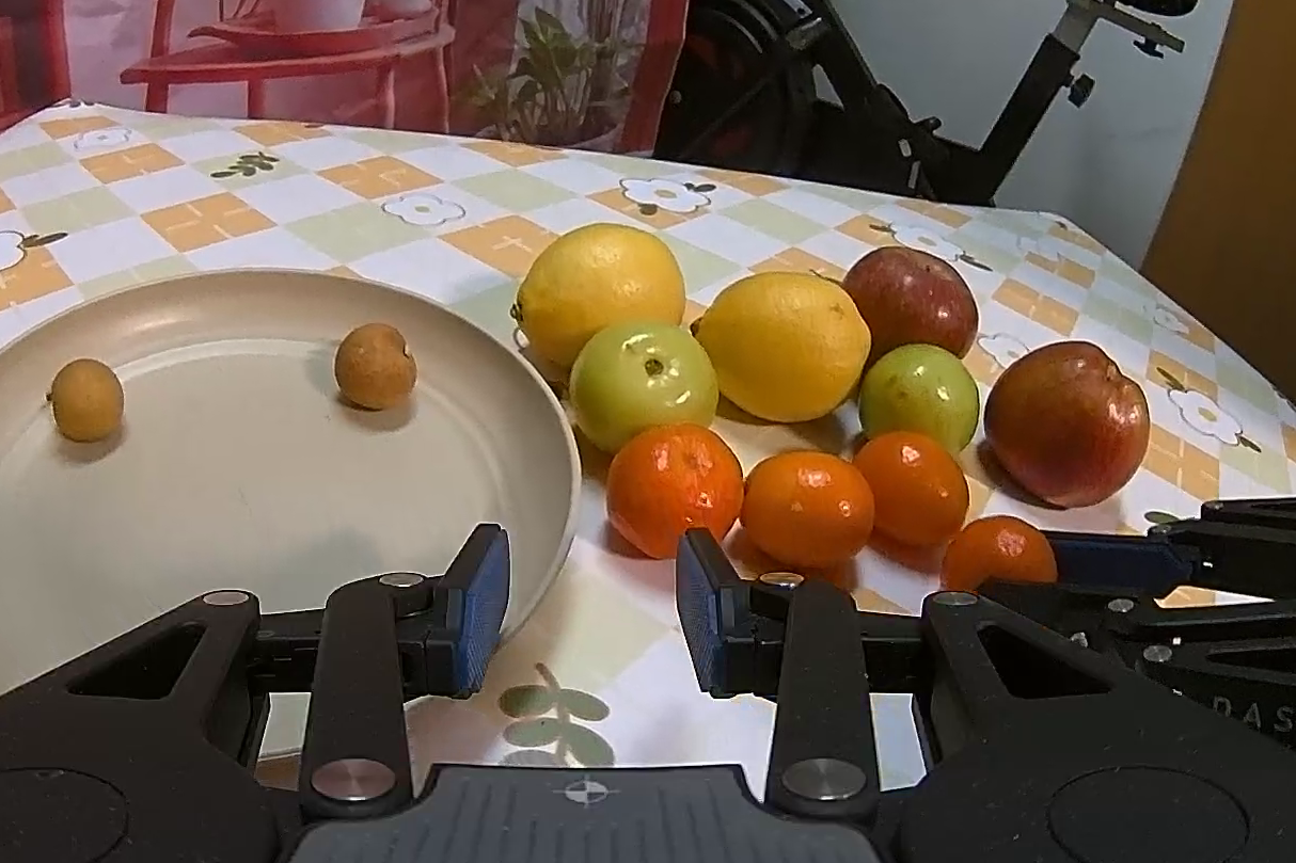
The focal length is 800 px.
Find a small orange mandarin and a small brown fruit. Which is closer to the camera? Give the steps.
Small orange mandarin: pixel (672, 480), depth ≈ 21.6 cm
Small brown fruit: pixel (376, 364), depth ≈ 24.7 cm
Depths: 21.6 < 24.7
Answer: small orange mandarin
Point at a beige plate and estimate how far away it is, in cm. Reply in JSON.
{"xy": [239, 475], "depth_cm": 22.4}
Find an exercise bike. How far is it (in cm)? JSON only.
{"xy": [743, 105], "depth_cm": 138.8}
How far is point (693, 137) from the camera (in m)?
1.48
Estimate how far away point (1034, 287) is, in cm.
47.2
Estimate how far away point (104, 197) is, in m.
0.37
